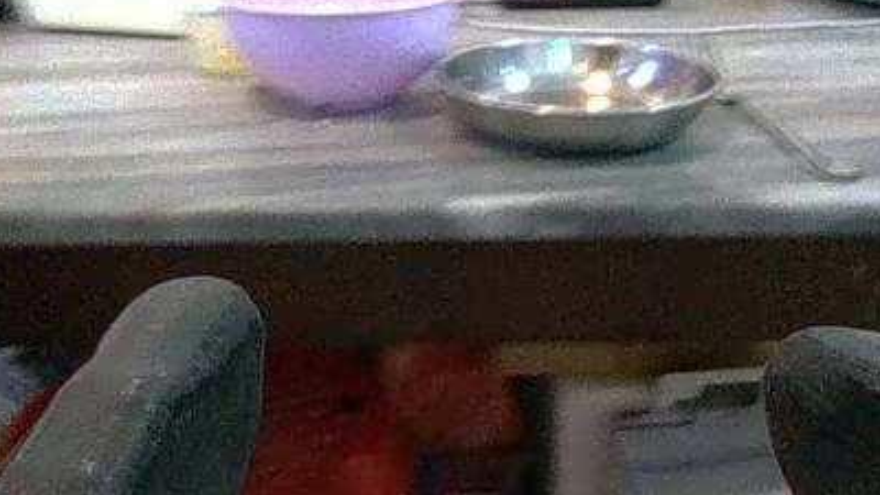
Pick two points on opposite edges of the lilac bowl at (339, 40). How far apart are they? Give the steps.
Physical span ≈ 12.2 cm
Opposite edges: (232, 40), (449, 40)
Span in pixels = 449 − 232 = 217 px
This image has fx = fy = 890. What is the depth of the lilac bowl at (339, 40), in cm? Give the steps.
Depth = focal length × physical span / span in pixels = 890 × 12.2 / 217 = 50.0 cm
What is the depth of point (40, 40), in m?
0.698
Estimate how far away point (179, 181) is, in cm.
41.9
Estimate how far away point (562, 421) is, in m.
1.013
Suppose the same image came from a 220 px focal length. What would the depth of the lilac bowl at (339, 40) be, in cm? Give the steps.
Depth = focal length × physical span / span in pixels = 220 × 12.2 / 217 = 12.4 cm
